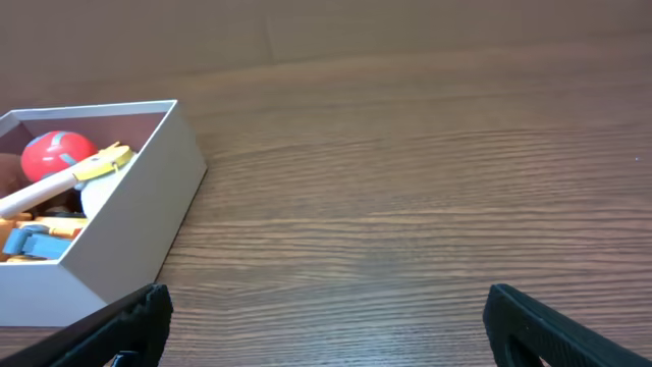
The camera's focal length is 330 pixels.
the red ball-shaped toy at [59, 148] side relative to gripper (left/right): Left.
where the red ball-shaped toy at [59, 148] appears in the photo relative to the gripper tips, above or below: Above.
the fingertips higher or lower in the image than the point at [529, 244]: Lower.
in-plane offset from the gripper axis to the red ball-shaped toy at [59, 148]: Left 23.8 cm, down 2.3 cm.
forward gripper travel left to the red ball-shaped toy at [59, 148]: 20.6 cm.
